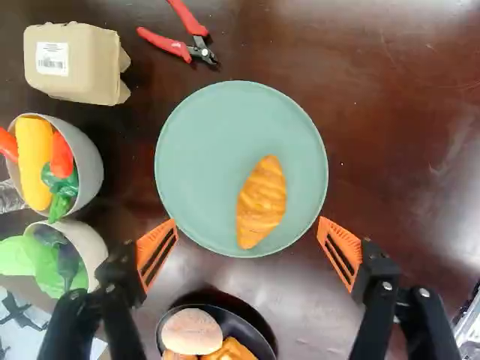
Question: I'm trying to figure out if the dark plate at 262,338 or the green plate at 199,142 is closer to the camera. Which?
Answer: The green plate.

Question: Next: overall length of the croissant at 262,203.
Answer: About 114 mm.

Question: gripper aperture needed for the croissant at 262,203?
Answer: About 66 mm.

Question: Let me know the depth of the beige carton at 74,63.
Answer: About 216 mm.

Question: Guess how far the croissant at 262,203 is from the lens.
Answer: About 231 mm.

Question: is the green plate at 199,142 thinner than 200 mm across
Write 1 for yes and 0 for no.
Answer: 0

